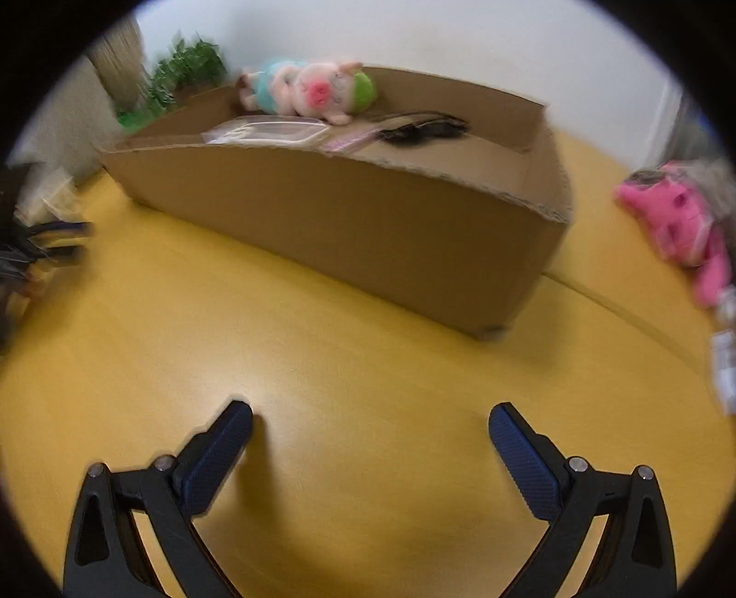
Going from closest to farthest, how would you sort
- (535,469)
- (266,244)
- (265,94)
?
(535,469) < (266,244) < (265,94)

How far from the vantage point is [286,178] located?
103 mm

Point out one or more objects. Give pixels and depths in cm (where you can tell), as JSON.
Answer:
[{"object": "teal shirt", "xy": [266, 89], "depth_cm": 26.9}, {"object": "green plant", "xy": [184, 74]}, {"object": "clear phone case", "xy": [272, 131]}, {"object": "pink plush toy", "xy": [676, 221]}]

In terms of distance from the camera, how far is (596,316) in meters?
0.151

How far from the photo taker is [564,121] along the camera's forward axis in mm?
517

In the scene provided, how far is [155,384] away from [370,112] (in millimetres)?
432

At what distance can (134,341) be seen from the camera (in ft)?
0.444

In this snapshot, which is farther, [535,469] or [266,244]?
[266,244]

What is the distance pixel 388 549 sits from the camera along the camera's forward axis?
85 mm

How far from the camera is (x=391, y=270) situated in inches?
4.96

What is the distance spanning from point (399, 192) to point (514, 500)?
0.441 ft

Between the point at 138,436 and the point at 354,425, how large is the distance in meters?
0.118

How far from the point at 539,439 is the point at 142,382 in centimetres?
19.3

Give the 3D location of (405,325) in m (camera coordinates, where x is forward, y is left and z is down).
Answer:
(0.145, -0.019, 0.004)

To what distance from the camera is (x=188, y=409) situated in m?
0.115

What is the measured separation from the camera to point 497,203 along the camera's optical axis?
0.238 feet

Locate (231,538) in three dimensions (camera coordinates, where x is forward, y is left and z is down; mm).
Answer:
(83, 59, 95)

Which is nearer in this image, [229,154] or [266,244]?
[229,154]
